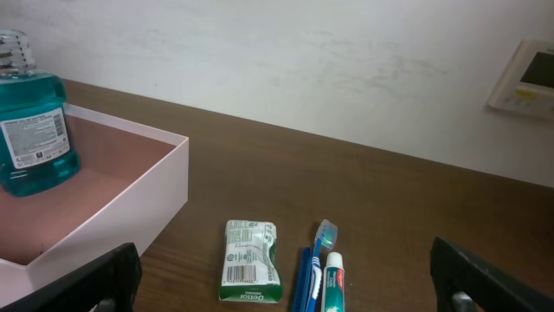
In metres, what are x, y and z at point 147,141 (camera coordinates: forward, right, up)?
(0.343, -0.156, 0.017)

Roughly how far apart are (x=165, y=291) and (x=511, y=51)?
664 millimetres

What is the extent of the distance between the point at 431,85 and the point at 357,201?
0.986 ft

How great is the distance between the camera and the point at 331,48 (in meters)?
0.545

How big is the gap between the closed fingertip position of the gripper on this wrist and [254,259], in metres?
0.178

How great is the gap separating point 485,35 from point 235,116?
50.4cm

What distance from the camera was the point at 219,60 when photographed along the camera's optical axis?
585 mm

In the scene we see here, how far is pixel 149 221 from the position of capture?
0.882 feet

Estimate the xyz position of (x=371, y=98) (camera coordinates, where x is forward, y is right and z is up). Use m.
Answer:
(0.580, 0.201, 0.117)

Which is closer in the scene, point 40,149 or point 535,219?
point 40,149

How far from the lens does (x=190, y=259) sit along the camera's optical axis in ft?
0.948

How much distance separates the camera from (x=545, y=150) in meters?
0.581

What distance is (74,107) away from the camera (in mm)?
341

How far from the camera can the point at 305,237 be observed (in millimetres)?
347

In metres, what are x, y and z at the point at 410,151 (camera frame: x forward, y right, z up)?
(0.623, 0.303, 0.009)

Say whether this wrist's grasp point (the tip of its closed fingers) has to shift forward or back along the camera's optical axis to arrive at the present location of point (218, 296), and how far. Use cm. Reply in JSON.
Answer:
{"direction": "forward", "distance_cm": 16.5}

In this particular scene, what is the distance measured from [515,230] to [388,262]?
27.3 cm

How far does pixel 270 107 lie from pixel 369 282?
0.414m

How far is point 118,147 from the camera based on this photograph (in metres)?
0.355

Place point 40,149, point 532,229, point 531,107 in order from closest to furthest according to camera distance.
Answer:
point 40,149
point 532,229
point 531,107

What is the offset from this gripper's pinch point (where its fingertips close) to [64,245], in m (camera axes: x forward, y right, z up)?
(0.075, -0.128, -0.020)

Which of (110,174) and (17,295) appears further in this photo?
(110,174)

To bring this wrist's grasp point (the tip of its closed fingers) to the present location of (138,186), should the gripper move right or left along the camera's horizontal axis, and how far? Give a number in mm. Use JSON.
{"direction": "left", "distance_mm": 113}

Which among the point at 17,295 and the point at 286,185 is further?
the point at 286,185

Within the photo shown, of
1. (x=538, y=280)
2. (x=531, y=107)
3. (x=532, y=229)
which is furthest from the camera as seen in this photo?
(x=531, y=107)

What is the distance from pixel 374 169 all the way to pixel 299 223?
241 mm

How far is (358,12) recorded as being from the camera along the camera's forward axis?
510 mm
